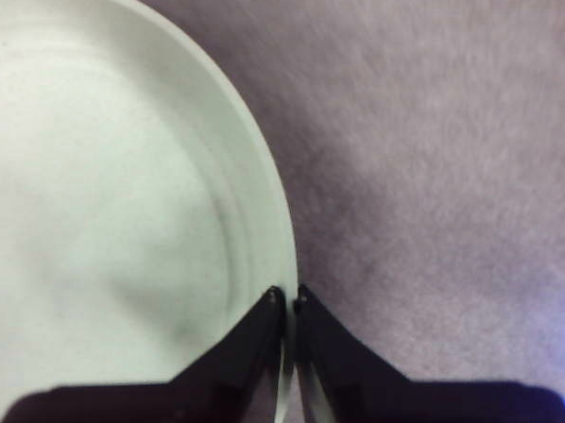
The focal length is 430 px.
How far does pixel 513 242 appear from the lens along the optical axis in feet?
0.508

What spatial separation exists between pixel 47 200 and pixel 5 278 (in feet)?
0.112

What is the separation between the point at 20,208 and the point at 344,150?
0.410 ft

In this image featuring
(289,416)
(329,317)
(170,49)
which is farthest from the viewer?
(289,416)

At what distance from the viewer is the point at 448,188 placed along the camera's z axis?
0.158 meters

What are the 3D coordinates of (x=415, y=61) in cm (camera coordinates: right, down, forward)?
(5.0, -5.7, 16.3)

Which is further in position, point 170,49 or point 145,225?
point 145,225

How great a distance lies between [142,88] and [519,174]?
139 millimetres

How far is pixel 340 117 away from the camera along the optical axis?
163mm

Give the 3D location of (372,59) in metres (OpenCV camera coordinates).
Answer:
(0.034, -0.058, 0.164)

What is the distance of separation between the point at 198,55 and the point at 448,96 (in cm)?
9.2

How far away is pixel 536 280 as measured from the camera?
0.153 meters

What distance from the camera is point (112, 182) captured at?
0.533 feet

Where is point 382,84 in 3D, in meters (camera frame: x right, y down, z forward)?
(0.038, -0.048, 0.163)

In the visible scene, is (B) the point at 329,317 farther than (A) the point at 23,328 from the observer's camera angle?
No

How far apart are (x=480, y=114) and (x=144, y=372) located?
6.22 inches

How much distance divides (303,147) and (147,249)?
0.231 ft

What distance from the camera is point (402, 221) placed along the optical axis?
0.520 ft

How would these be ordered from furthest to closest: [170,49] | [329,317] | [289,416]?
[289,416] → [170,49] → [329,317]

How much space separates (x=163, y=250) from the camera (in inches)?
6.36

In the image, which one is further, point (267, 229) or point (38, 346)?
point (38, 346)

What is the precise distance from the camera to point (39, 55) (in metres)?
0.155

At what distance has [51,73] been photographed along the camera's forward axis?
158mm
